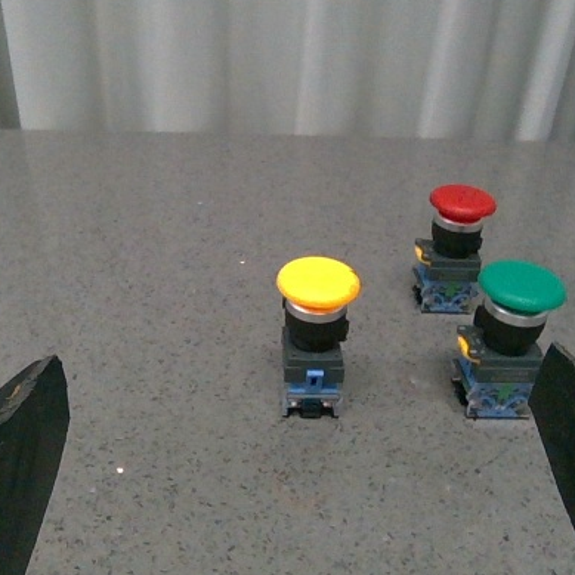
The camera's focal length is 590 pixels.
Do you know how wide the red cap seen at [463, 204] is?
1.4 in
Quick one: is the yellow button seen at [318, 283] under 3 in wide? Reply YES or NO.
YES
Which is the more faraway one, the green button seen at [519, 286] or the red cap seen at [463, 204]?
the red cap
